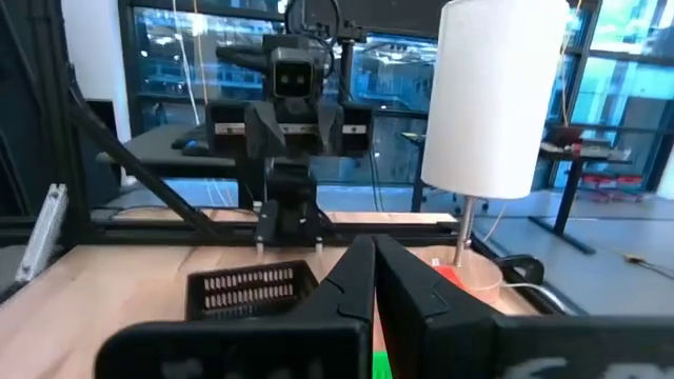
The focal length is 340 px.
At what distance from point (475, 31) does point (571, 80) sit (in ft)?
13.685

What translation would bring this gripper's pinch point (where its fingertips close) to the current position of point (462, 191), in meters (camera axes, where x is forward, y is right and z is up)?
(0.339, 0.146, 0.017)

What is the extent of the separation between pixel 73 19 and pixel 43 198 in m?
1.425

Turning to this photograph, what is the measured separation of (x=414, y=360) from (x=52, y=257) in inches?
25.38

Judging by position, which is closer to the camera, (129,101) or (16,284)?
(16,284)

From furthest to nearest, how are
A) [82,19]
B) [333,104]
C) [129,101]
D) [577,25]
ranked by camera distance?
[577,25] → [129,101] → [82,19] → [333,104]

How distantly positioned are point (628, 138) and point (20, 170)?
18.616ft

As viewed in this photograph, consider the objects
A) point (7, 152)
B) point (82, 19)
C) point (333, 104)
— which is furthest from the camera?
point (82, 19)

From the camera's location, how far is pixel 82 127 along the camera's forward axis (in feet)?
1.689

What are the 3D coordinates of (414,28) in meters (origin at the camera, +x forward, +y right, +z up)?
(3.170, 0.658, 1.502)

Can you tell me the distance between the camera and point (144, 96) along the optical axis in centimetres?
311.8

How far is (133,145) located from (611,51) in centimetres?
465.8

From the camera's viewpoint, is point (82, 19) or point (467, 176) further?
point (82, 19)

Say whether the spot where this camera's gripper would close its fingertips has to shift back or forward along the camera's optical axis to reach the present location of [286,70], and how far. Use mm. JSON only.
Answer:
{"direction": "forward", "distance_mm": 271}

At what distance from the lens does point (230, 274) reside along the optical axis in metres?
0.441

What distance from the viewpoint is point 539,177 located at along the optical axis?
378.1 cm

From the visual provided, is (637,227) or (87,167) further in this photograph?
(637,227)

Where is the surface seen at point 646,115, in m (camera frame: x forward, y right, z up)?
(3.931, 3.519, 0.868)

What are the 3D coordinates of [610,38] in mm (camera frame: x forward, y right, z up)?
(3648, 2878, 1637)

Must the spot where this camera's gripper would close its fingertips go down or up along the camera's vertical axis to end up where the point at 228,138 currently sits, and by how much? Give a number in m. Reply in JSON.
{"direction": "up", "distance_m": 0.077}

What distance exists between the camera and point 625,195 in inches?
164.29

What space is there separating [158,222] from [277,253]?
233 mm

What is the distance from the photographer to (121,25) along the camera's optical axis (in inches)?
113.46

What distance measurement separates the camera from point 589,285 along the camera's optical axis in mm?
2211

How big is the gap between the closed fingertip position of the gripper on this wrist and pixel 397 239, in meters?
0.569

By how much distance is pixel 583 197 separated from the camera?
3.961m

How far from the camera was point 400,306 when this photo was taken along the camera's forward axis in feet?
0.241
